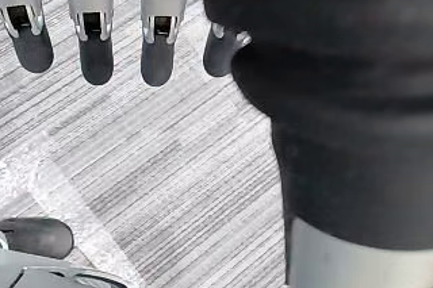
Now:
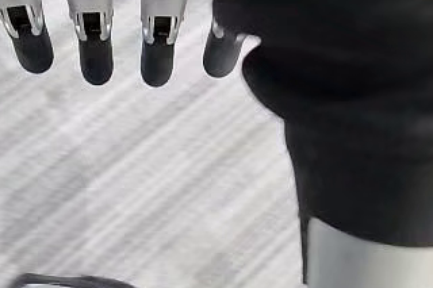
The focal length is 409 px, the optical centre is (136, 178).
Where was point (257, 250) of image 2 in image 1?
hidden
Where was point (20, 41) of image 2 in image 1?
on the gripper
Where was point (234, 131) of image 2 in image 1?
hidden
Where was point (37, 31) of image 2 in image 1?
on the gripper
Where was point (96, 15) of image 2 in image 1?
on the gripper
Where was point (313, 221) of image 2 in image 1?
on the gripper
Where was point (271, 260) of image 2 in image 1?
hidden
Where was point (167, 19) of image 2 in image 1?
on the gripper
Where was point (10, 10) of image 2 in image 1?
on the gripper
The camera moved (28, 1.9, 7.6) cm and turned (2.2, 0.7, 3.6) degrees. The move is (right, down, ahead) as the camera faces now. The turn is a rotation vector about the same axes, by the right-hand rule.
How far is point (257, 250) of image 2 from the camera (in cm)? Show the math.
In image 1: hidden, so can't triangulate
Depth ≈ 63.8 cm
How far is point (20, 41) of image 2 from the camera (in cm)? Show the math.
In image 1: it moves with the camera, so can't triangulate
Depth ≈ 15.5 cm
